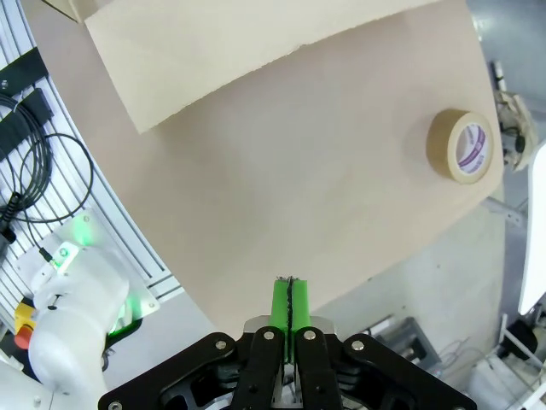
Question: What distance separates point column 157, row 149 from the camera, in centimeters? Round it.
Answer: Looks like 34 cm.

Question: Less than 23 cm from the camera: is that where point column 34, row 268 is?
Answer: No.

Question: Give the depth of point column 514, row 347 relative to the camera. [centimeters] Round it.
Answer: It's about 248 cm away.

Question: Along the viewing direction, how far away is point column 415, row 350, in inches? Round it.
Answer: Around 76 in.

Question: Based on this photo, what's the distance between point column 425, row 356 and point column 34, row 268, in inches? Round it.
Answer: That's roughly 87 in.

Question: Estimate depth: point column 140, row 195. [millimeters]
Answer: Around 355 mm.

